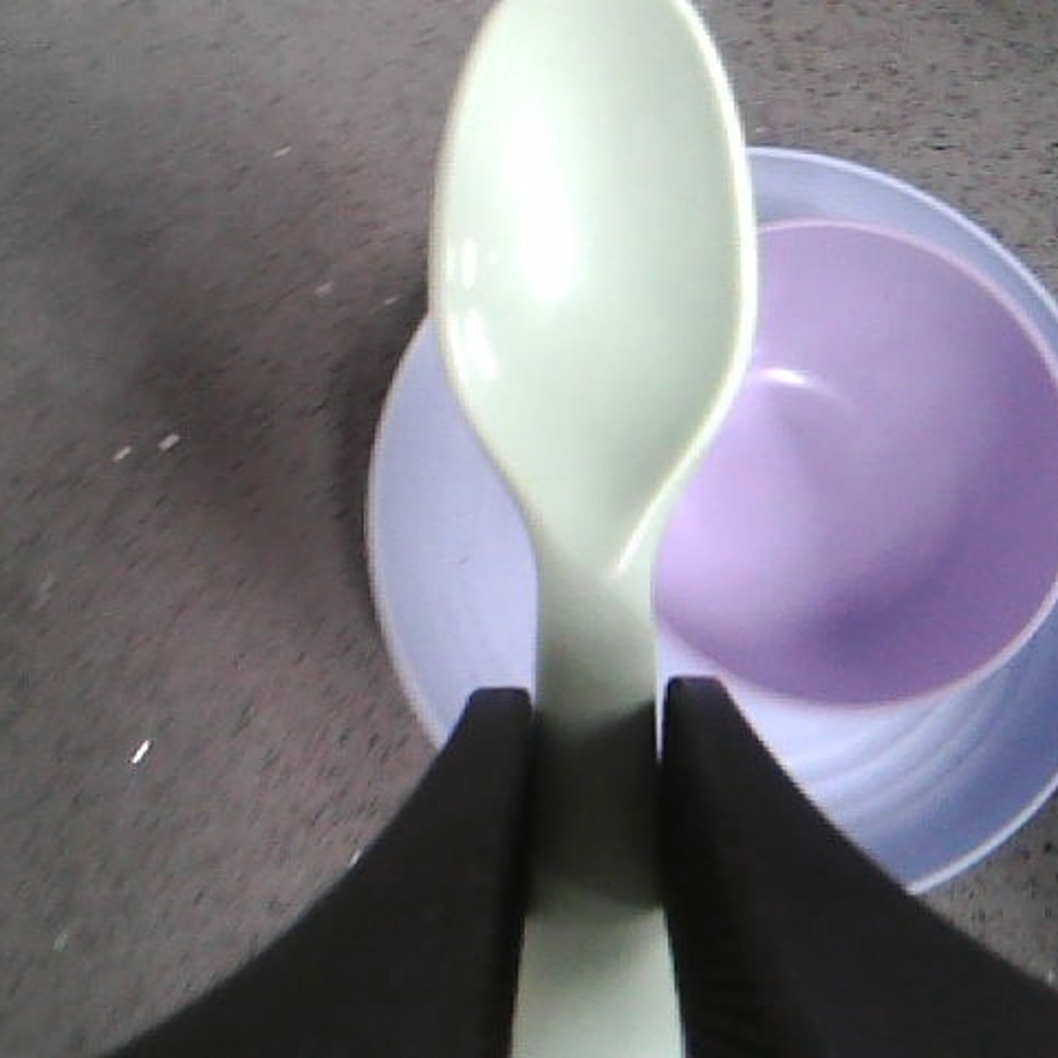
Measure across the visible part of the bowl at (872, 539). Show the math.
Physical size ≈ 12.6 cm
Edges: (821, 702), (960, 260)
Size in pixels = √((960 - 821)² + (702 - 260)²) = 463 px
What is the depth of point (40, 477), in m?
0.336
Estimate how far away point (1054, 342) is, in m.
0.339
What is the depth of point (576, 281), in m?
0.136
